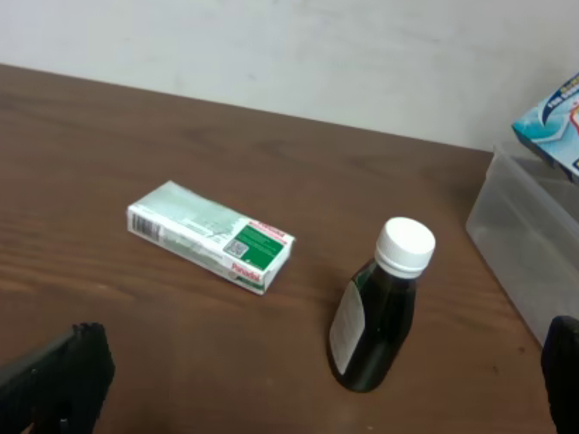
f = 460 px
Input: To back off from the bottle, should the gripper slide right or left?
Output: Left.
Input: I need the image direction: is the white cap seen at (405, 245) up or down from the bottle in this shot?
Output: Up.
Input: Using the bottle as the anchor, say whether the white-and-green box seen at (235, 245) is right or left of it in the image.
Output: Left.
Input: Horizontally in the photo, is the path from the white cap seen at (405, 245) to the white-and-green box seen at (235, 245) to the right or to the left?
Output: Left.
Input: On screen, is the white-and-green box seen at (235, 245) positioned down or up compared with the bottle?
Output: Up.
